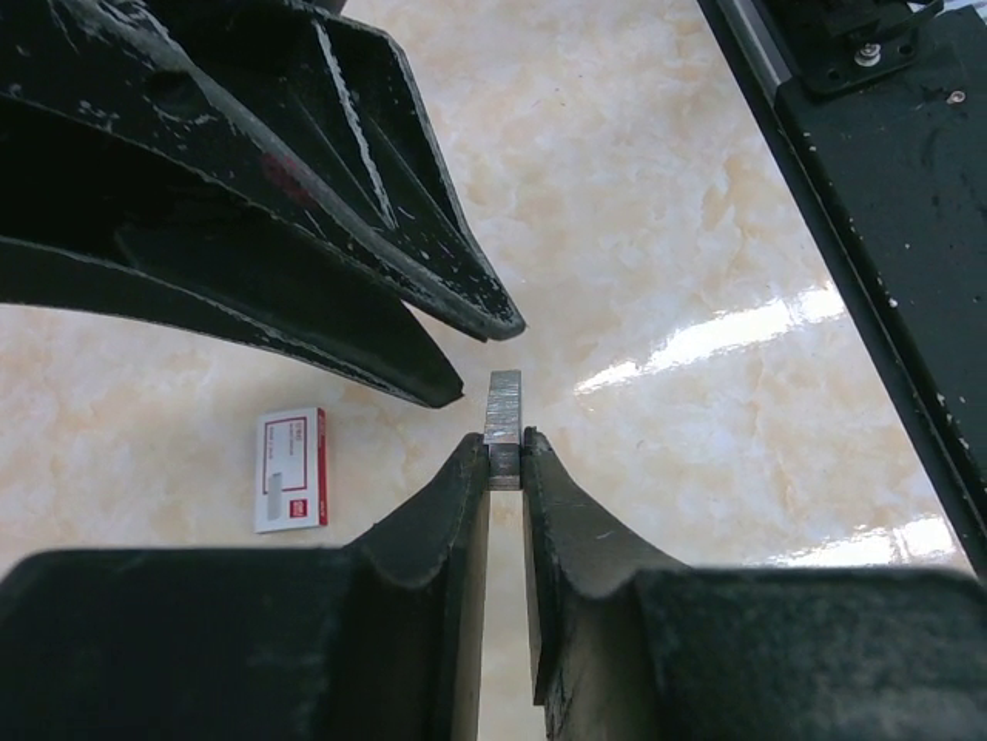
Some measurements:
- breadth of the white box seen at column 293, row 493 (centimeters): 4.1
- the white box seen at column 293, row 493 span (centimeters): 6.7
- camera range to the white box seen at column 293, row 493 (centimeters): 33.9
